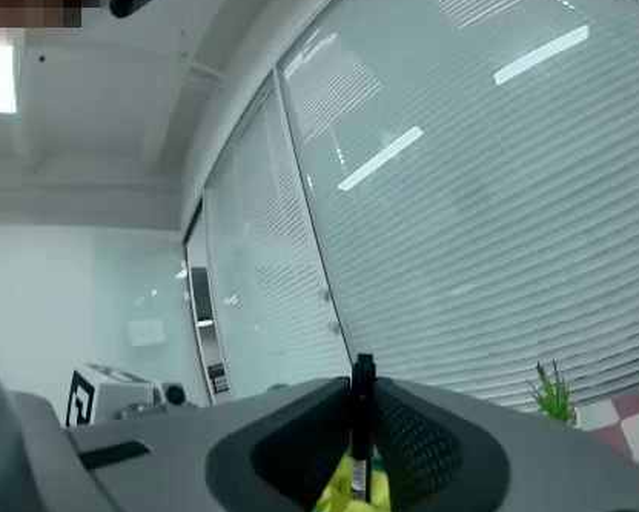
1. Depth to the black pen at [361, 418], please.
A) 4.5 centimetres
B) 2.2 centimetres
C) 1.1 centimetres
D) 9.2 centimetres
D)
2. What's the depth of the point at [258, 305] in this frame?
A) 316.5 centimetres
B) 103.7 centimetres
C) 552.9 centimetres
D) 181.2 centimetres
B)
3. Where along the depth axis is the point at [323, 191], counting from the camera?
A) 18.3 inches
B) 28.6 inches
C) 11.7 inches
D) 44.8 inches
B)
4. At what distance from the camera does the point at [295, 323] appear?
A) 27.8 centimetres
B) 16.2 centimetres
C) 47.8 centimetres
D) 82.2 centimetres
D)
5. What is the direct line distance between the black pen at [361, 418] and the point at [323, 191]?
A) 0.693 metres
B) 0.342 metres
A)
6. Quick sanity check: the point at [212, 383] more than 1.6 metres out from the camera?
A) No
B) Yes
B)
